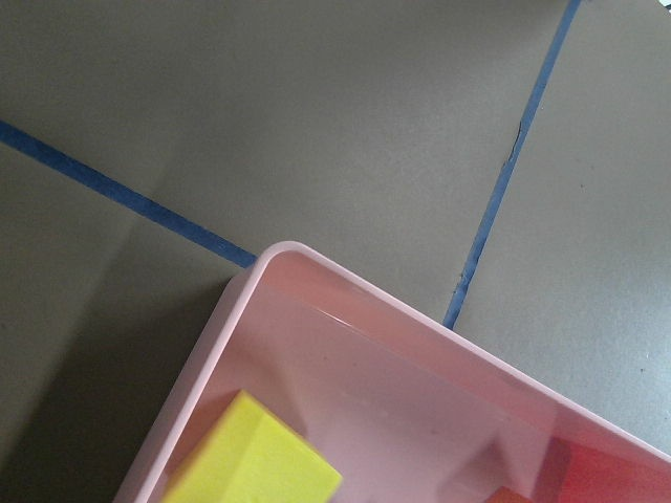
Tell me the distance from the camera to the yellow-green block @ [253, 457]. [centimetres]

28 cm.

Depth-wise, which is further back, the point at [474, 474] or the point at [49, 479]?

The point at [474, 474].

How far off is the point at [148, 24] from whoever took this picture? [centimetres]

28 cm.

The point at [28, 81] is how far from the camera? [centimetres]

26 cm.

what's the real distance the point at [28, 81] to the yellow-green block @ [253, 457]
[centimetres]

24 cm.

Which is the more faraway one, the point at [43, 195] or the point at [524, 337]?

The point at [524, 337].

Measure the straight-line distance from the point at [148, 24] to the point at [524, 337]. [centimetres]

34 cm.

